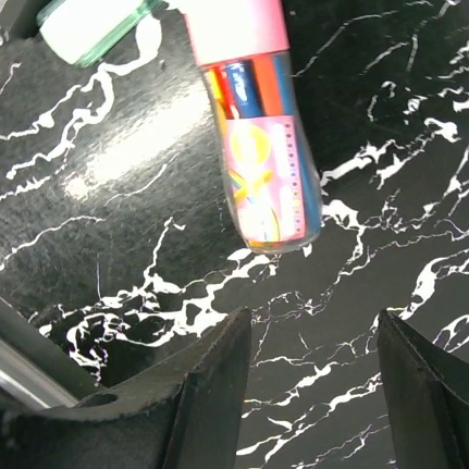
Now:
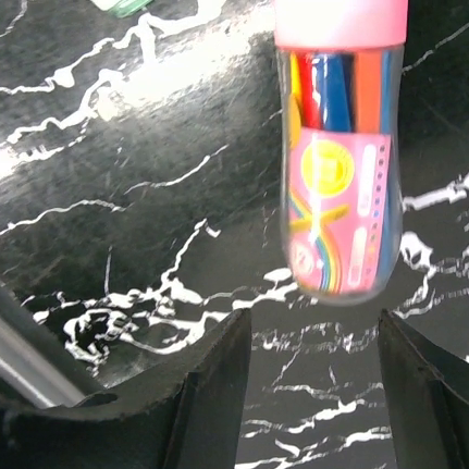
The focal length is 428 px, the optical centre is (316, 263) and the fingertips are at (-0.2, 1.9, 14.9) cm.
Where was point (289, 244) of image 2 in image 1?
[236, 214]
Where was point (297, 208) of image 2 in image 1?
[235, 182]
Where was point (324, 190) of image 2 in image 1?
[250, 162]
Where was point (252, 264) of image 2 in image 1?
[216, 250]
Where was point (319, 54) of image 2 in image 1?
[228, 65]
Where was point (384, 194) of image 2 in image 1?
[297, 158]
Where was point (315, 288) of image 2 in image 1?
[261, 243]
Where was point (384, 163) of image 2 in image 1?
[291, 136]
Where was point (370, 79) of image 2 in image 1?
[267, 77]
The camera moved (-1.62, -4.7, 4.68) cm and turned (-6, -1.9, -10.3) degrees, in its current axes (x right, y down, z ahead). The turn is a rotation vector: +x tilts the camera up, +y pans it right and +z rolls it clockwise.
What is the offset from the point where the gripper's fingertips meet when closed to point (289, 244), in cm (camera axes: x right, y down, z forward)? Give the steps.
Match in image 1: (236, 214)
Lens distortion: small
Corrected for the turn = (236, 214) rotated by (6, 1.9, 10.3) degrees = (263, 156)
Shift in y = 156 - 244 = -88 px
Pixels from centre = 156 - 263 = -107 px
Depth = (focal length * move down - pixels from centre * move ahead) / shift = (428 * (-4.7) - (-107) * 4.68) / (-88) = (-2011.6 - (-500.76)) / (-88) = -1510.84 / (-88) = 17.2 cm
Right of the camera = (x - centre x) * depth / focal length = (289 - 316) * 17.2 / 428 = -1.1 cm
Down from the camera = (y - centre y) * depth / focal length = (244 - 263) * 17.2 / 428 = -0.8 cm
From the fingertips = (right, down, depth) - fingertips = (-1.1, -0.8, 17.2) - (-0.2, 1.9, 14.9) = (-0.9, -2.7, 2.3) cm
Would the fingertips close on that exact spot? no
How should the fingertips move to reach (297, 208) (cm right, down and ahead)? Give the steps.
Match in image 1: (235, 182)
Lens distortion: small
Corrected for the turn = (235, 182) rotated by (6, 1.9, 10.3) degrees = (268, 123)
Shift in y = 123 - 208 = -85 px
Pixels from centre = 123 - 263 = -140 px
Depth = (focal length * move down - pixels from centre * move ahead) / shift = (428 * (-4.7) - (-140) * 4.68) / (-85) = (-2011.6 - (-655.2)) / (-85) = -1356.4 / (-85) = 16.0 cm
Right of the camera = (x - centre x) * depth / focal length = (297 - 316) * 16.0 / 428 = -0.7 cm
Down from the camera = (y - centre y) * depth / focal length = (208 - 263) * 16.0 / 428 = -2.1 cm
From the fingertips = (right, down, depth) - fingertips = (-0.7, -2.1, 16.0) - (-0.2, 1.9, 14.9) = (-0.5, -4.0, 1.1) cm
Would the fingertips close on that exact spot? no
